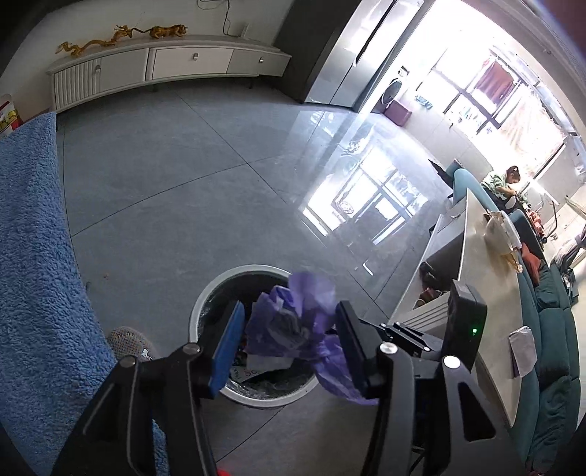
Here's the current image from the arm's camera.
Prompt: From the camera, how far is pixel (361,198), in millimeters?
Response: Approximately 1171 mm.

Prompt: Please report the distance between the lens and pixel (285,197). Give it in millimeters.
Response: Pixel (285,197) sits about 929 mm away.

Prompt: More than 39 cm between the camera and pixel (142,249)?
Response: yes

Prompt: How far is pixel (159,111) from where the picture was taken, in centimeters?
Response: Somewhere near 94.6 cm.

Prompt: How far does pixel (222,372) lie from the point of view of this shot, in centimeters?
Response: Roughly 7.8 cm.

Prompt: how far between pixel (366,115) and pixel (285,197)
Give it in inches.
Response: Straight line: 88.4 in.

